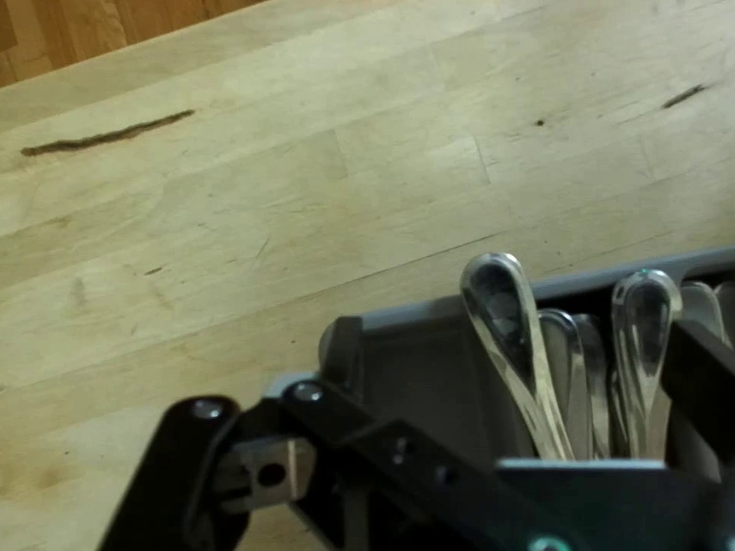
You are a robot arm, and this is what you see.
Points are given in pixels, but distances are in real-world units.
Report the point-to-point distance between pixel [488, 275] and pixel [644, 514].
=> 0.13 m
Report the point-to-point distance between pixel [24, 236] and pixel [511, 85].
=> 0.23 m
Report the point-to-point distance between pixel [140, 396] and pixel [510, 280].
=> 0.17 m
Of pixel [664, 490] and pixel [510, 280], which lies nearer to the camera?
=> pixel [664, 490]
